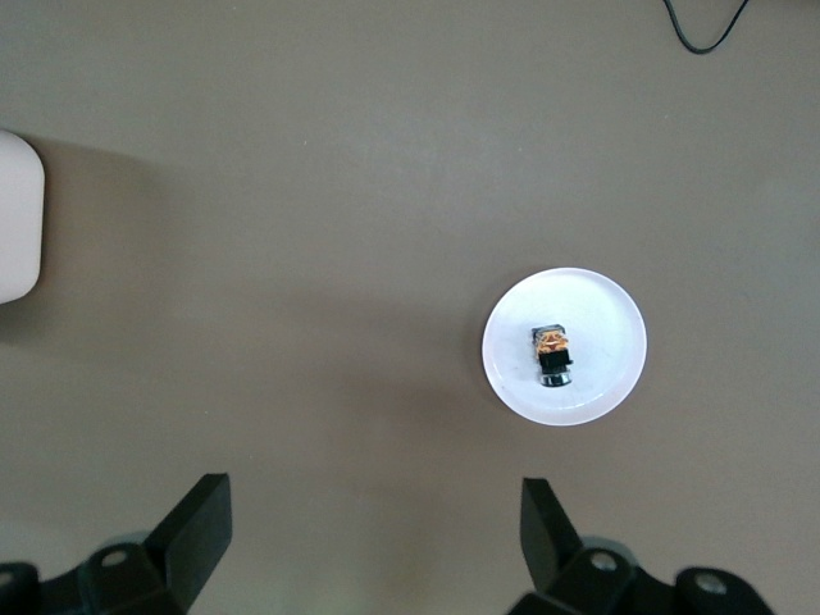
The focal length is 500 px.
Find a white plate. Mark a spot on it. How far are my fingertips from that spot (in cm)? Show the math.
Where the fingertips would meet: pixel (380, 490), depth: about 16.4 cm
White plate: pixel (579, 300), depth: about 56.8 cm
Forward = object depth - fingertip depth = 56.8 - 16.4 = 40.4 cm
Right of the fingertips: about 20.2 cm
Down from the fingertips: about -7.0 cm
Distance = sqrt(forward^2 + right^2 + down^2) = sqrt(40.4^2 + 20.2^2 + (-7.0)^2) = 45.7 cm
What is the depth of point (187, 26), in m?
0.55
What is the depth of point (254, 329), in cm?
60.3
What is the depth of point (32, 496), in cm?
65.6
